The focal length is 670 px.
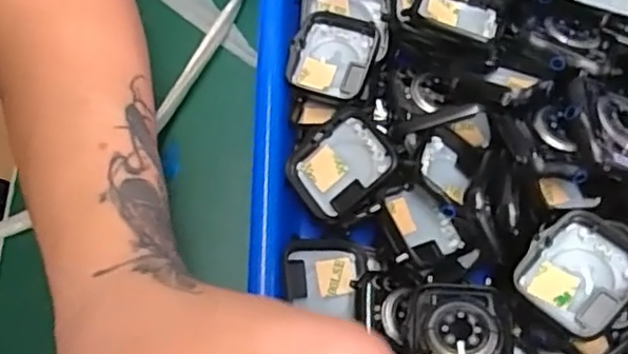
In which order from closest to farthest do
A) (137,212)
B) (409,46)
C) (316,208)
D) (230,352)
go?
(230,352)
(137,212)
(316,208)
(409,46)

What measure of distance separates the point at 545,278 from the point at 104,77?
180mm

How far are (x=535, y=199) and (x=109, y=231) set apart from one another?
0.536 ft

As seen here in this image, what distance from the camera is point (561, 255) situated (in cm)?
25.8

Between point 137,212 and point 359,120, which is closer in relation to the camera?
point 137,212

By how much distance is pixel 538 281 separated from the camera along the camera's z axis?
0.253 m

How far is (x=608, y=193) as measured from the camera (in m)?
0.271

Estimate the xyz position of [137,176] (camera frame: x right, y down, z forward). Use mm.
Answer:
(-58, 0, 218)

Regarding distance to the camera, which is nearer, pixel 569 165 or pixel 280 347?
pixel 280 347

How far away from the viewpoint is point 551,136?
0.865 feet

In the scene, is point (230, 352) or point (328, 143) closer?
point (230, 352)

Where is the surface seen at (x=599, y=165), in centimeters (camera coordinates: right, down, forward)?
(10.9, -0.4, 25.5)

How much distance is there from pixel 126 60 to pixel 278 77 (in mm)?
75

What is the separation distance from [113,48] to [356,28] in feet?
0.390

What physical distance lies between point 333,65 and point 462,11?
0.220ft

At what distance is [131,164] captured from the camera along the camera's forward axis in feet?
0.724

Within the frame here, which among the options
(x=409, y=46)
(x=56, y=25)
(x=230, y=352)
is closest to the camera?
(x=230, y=352)

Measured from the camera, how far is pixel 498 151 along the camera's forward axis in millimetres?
290

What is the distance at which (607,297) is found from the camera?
24.4cm

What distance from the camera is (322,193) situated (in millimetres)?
288

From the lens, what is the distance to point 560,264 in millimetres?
257

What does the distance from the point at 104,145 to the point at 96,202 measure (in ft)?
0.079

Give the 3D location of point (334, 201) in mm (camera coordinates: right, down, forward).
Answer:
(9, 10, 282)
